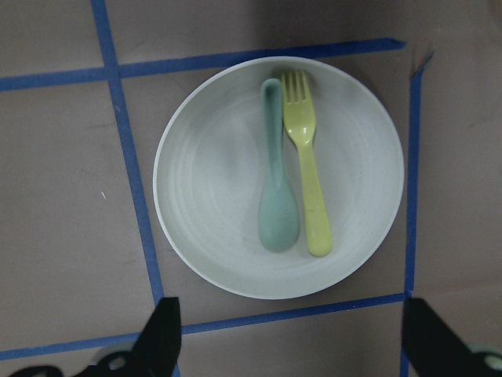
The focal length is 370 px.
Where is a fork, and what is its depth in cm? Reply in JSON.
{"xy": [299, 114], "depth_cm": 28.8}
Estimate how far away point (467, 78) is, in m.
0.31
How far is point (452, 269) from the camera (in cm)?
37.1
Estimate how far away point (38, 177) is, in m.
0.30
